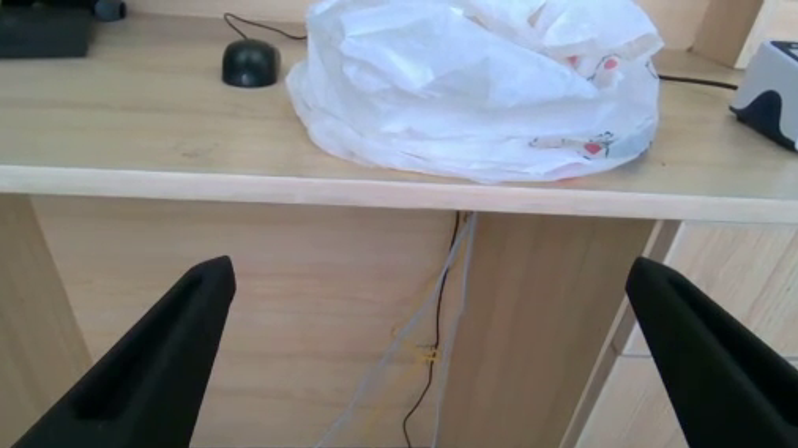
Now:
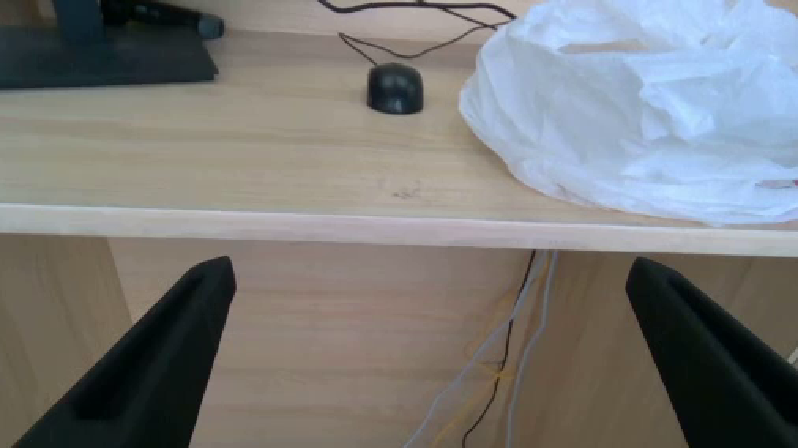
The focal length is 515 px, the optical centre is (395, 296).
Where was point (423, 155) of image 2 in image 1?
[242, 121]
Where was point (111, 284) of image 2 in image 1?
[39, 262]
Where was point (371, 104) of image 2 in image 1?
[224, 79]
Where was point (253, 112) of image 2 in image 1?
[103, 84]
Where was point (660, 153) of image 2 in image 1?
[412, 110]
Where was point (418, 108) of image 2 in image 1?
[271, 81]
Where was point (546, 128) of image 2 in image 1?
[322, 90]
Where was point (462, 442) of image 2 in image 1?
[403, 426]
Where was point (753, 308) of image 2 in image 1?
[592, 276]
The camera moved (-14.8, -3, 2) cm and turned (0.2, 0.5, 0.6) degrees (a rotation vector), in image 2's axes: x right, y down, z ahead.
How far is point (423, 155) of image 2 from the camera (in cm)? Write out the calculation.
Same point in image 1: (242, 121)
Lens distortion: small
Without the rotation = (242, 121) rotated by (-0.2, -0.5, -0.6) degrees = (235, 124)
Parallax in x = 235 − 423 = -188 px
Pixels from centre = 235 − 395 = -160 px
Depth = (focal length × move right − pixels from centre × move ahead) / parallax = (515 × (-14.8) − (-160) × 2) / (-188) = (-7622 − (-320)) / (-188) = -7302 / (-188) = 38.8 cm
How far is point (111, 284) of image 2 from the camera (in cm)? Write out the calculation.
Same point in image 1: (39, 262)
Lens distortion: small
Without the rotation = (39, 262) rotated by (-0.2, -0.5, -0.6) degrees = (32, 267)
Parallax in x = 32 − 111 = -79 px
Pixels from centre = 32 − 395 = -363 px
Depth = (focal length × move right − pixels from centre × move ahead) / parallax = (515 × (-14.8) − (-363) × 2) / (-79) = (-7622 − (-726)) / (-79) = -6896 / (-79) = 87.3 cm
